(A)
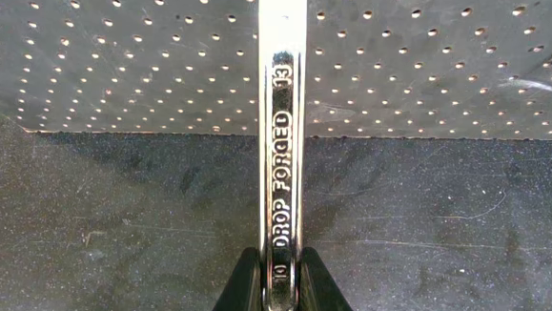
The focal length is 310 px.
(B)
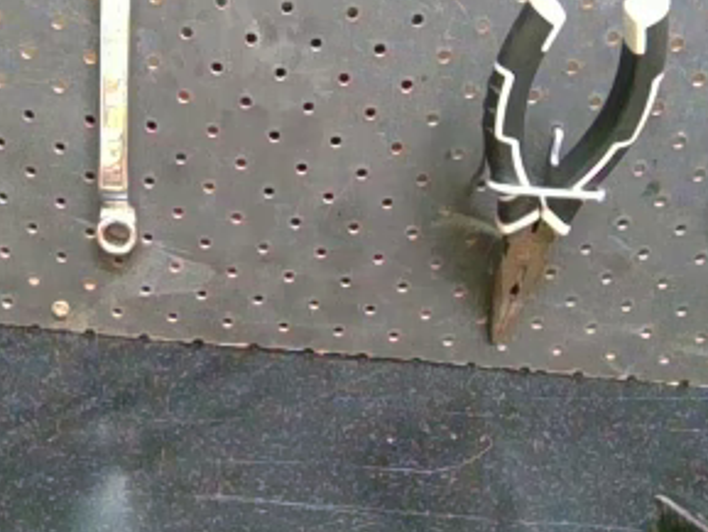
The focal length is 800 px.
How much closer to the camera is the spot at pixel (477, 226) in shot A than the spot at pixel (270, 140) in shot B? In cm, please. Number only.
8.7
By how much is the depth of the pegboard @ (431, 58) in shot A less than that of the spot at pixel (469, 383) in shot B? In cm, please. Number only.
18.2
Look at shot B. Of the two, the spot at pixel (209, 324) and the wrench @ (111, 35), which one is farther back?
spot at pixel (209, 324)
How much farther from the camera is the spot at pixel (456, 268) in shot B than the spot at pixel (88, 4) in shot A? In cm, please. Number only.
18.8
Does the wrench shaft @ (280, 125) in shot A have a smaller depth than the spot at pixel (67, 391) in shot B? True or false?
true
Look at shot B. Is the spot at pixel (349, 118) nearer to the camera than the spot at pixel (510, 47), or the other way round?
spot at pixel (510, 47)
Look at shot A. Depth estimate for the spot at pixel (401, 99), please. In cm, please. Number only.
23.4
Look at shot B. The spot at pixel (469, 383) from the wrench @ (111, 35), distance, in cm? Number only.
22.0
